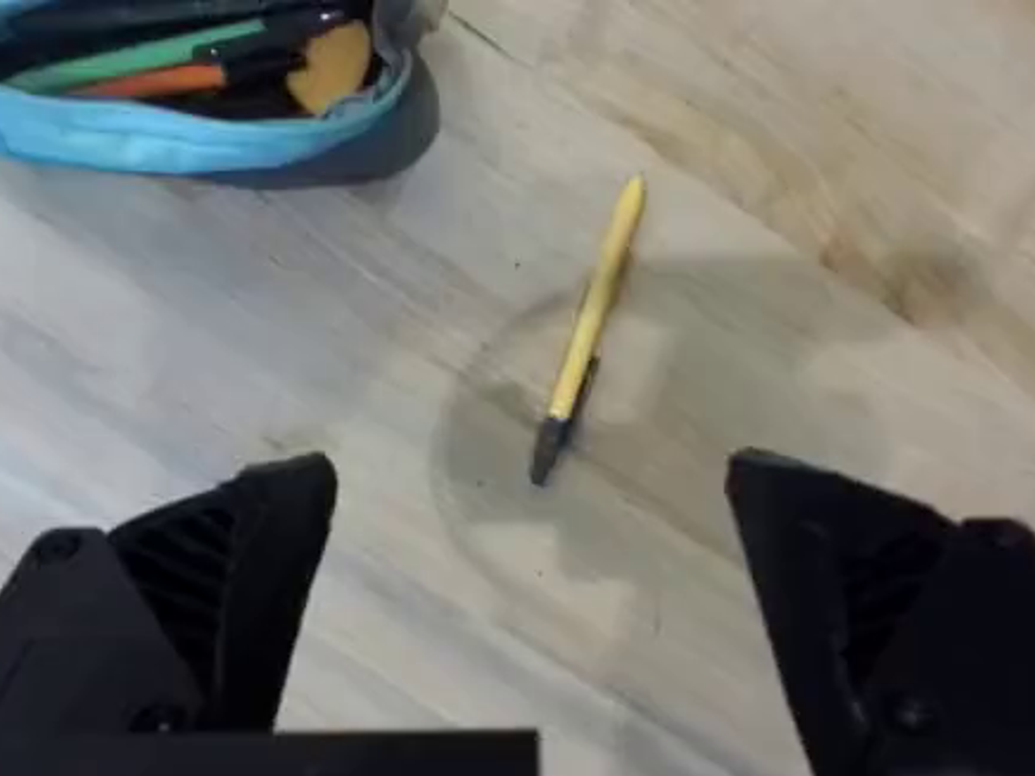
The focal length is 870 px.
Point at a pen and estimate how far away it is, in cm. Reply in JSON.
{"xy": [585, 333], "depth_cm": 39.3}
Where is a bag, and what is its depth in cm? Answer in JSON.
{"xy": [155, 117], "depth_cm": 31.5}
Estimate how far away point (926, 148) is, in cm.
37.9
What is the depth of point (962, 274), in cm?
38.6
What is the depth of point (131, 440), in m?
0.424
